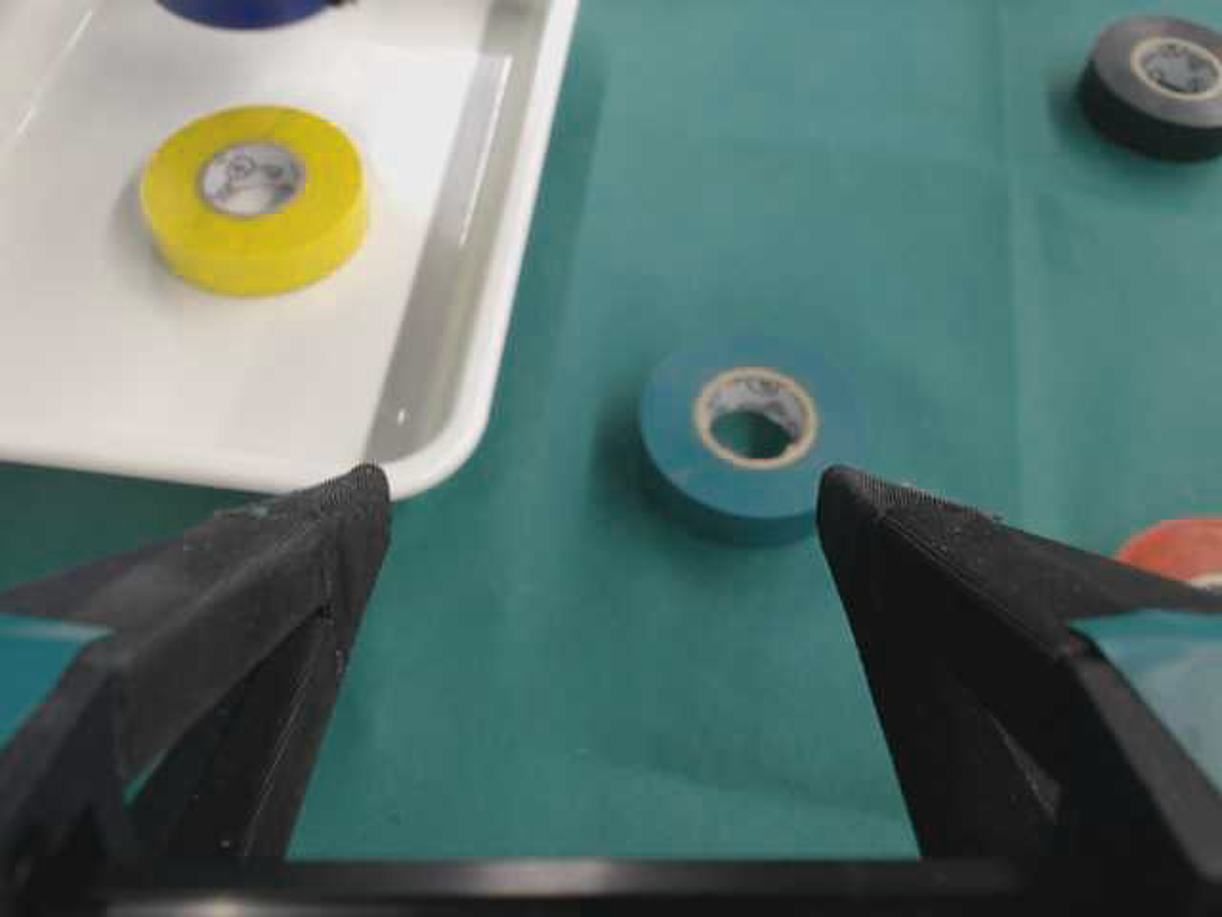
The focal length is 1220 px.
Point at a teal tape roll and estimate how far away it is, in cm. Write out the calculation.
Pixel: (736, 497)
Edge pixels: (644, 440), (863, 440)
Size in pixels = 863 - 644 = 219 px
Actual size ≈ 6.7 cm
Depth = focal length * actual size / size in pixels = 1220 * 6.7 / 219 = 37.3 cm
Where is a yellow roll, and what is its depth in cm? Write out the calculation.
Pixel: (252, 195)
Edge pixels: (142, 201), (367, 201)
Size in pixels = 367 - 142 = 225 px
Actual size ≈ 7.5 cm
Depth = focal length * actual size / size in pixels = 1220 * 7.5 / 225 = 40.7 cm
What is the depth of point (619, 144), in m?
0.471
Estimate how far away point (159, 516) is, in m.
0.366
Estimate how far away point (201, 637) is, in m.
0.103
